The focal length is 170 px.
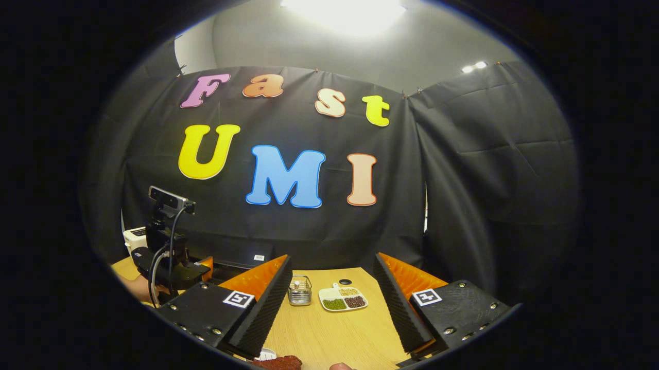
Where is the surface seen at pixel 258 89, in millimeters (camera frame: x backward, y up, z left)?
(-696, 620, 405)

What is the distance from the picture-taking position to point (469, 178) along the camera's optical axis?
61.8cm

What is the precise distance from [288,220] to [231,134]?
53.3cm

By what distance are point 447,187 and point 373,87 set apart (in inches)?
34.46

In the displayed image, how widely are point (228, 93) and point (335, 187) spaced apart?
2.793 feet

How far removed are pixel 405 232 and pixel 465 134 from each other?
0.700 metres

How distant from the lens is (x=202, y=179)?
591 millimetres

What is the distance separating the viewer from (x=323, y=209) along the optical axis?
72.4 cm

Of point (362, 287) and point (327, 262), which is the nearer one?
point (362, 287)

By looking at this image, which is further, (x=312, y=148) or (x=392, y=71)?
(x=392, y=71)

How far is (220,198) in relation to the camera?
0.617 metres

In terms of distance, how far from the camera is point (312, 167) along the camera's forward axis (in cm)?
72.6

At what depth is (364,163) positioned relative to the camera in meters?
0.797

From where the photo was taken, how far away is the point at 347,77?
87.8cm

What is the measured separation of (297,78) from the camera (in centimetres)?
77.4

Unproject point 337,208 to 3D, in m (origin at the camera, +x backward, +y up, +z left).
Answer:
(-0.741, -0.102, -0.029)
